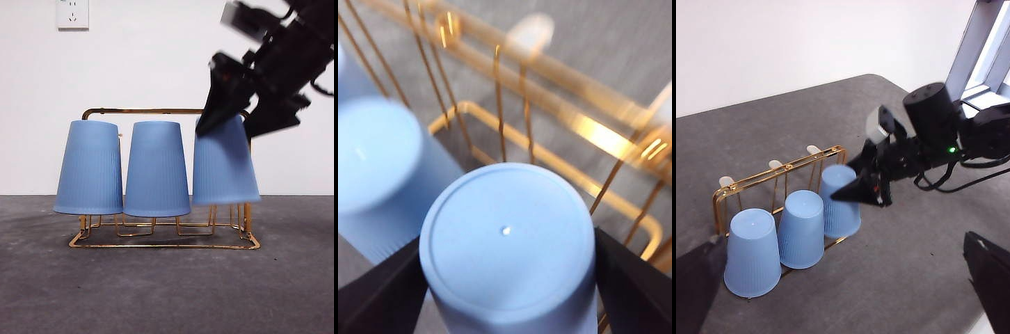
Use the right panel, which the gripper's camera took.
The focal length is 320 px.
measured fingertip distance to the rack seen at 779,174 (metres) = 0.363
